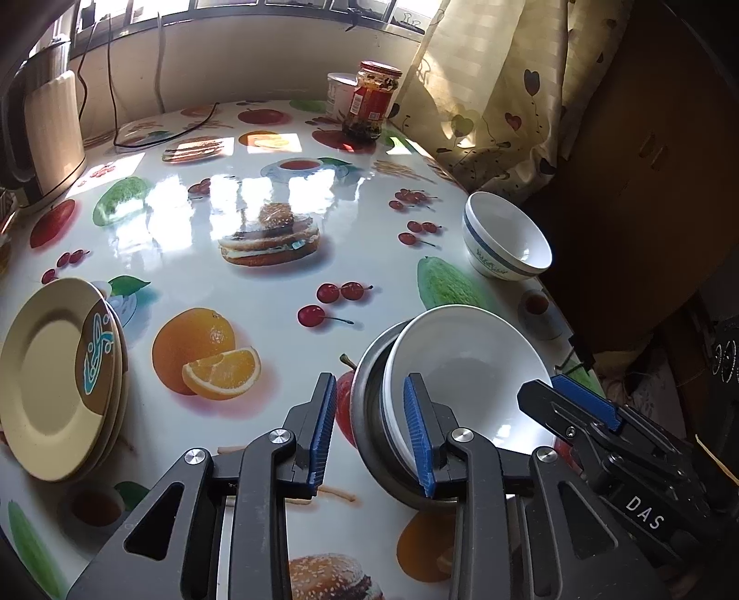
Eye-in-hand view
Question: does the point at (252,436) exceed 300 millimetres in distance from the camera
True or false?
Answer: False

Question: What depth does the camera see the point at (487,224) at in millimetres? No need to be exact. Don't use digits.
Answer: Two hundred eighty-nine millimetres

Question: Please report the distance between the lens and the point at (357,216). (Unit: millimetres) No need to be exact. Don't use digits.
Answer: Two hundred eighty-nine millimetres

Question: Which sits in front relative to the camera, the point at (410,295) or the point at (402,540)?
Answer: The point at (402,540)

